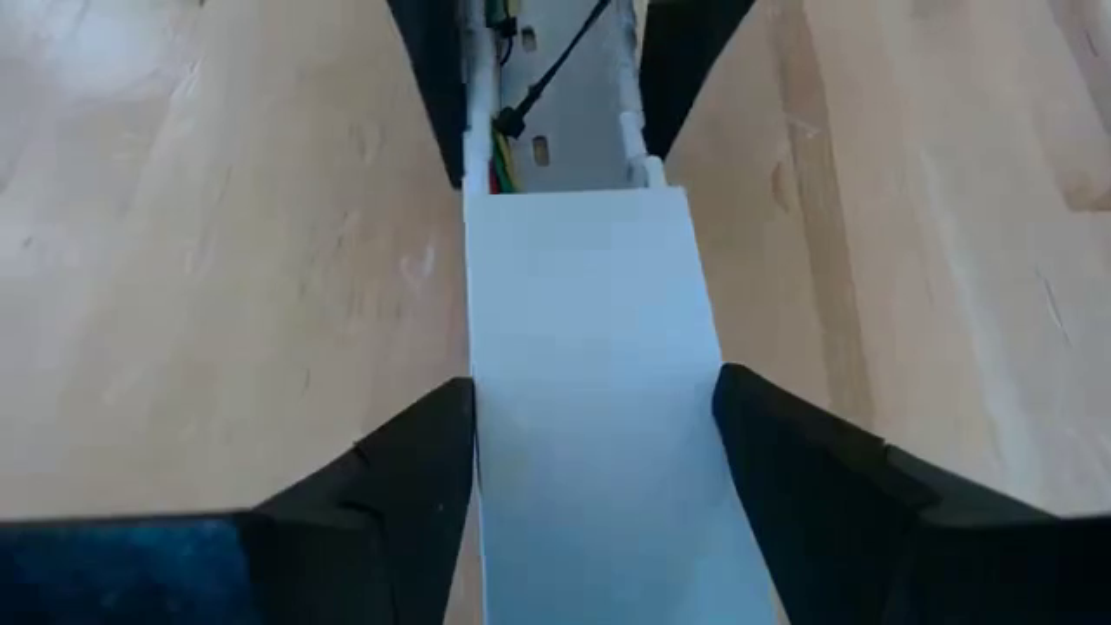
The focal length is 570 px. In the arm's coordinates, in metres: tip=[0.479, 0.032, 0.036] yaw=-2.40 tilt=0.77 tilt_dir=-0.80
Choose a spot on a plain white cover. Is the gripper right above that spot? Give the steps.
Plain white cover: pixel (591, 365)
Where the gripper would land: (607, 409)
Offset right in the picture ≈ -0.004 m
Offset up in the picture ≈ 0.006 m
Picture right, in the arm's axes = (cos(yaw), sin(yaw)) = (cos(-2.40), sin(-2.40)) = (-0.737, -0.675)
Picture up, in the arm's axes = (-sin(yaw), cos(yaw)) = (0.675, -0.737)
Move = offset right · picture right + offset up · picture up = -0.004 · (-0.737, -0.675) + 0.006 · (0.675, -0.737) = (0.007, -0.002) m
Goal = tip + move = (0.479, 0.032) + (0.007, -0.002) = (0.486, 0.030) m
Length of the move = √(0.007² + (-0.002)²) = 0.007 m
Lined up (within 0.02 m)? 0.007 < 0.02, so yes
